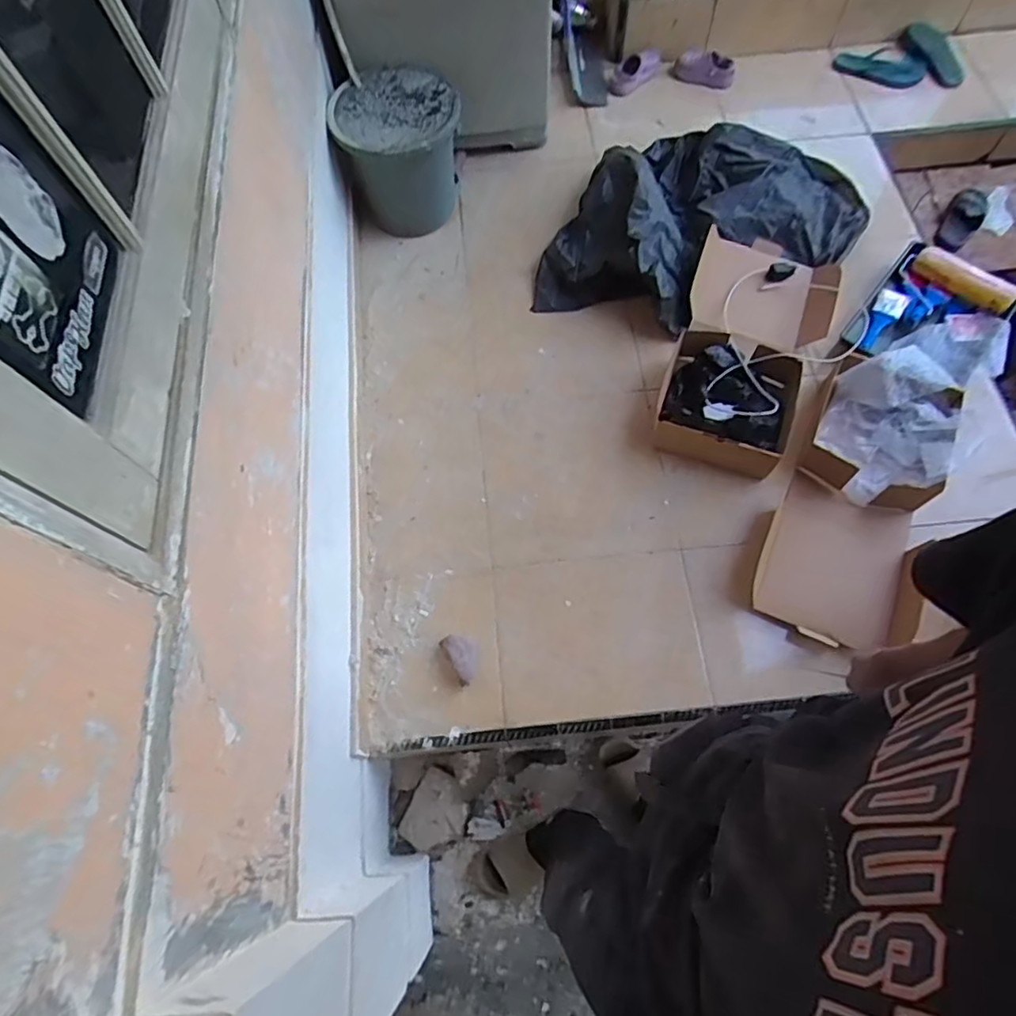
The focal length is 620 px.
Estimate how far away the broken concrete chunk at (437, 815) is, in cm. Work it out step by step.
Endpoints: (452, 776), (418, 853)
Physical span ~ 18.0 cm
Span in pixels = sqrt((452 - 418)**2 + (853 - 776)**2) = 84 px
Distance = focal length * physical span / span in pixels = 620 * 18.0 / 84 = 132.9 cm
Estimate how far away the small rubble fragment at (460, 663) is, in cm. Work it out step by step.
Endpoints: (448, 635), (470, 685)
Physical span ~ 10.5 cm
Span in pixels = sqrt((470 - 448)**2 + (685 - 635)**2) = 55 px
Distance = focal length * physical span / span in pixels = 620 * 10.5 / 55 = 118.4 cm
